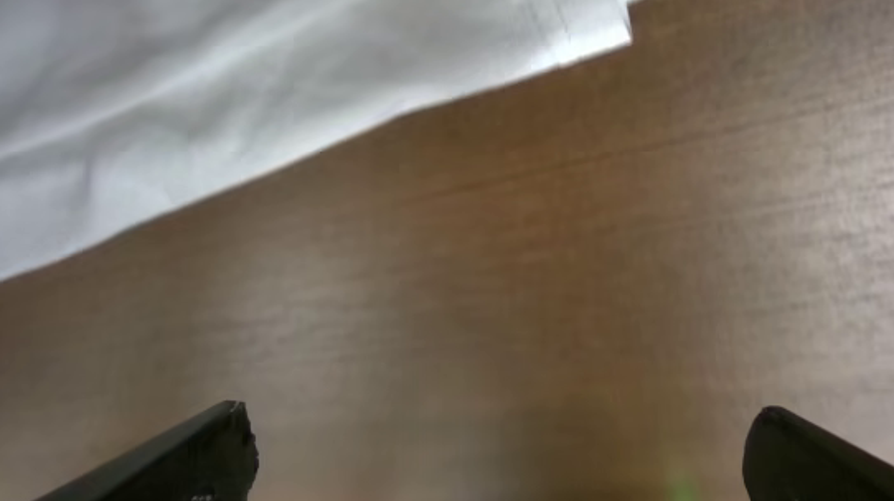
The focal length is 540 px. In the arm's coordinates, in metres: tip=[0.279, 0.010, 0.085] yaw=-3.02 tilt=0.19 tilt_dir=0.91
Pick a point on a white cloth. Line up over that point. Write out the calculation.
White cloth: at (192, 58)
Where the gripper would land: (542, 184)
Gap right in the picture ≈ -0.112 m
Gap up in the picture ≈ 0.038 m
Picture right, in the arm's axes = (cos(yaw), sin(yaw)) = (cos(-3.02), sin(-3.02)) = (-0.993, -0.121)
Picture up, in the arm's axes = (-sin(yaw), cos(yaw)) = (0.121, -0.993)
Move = gap right × picture right + gap up × picture up = -0.112 × (-0.993, -0.121) + 0.038 × (0.121, -0.993) = (0.116, -0.024) m
Target = tip + move = (0.279, 0.010) + (0.116, -0.024) = (0.395, -0.014) m
Length of the move = √(0.116² + (-0.024)²) = 0.118 m
Lined up already (within 0.02 m)? 0.118 ≥ 0.02, so no
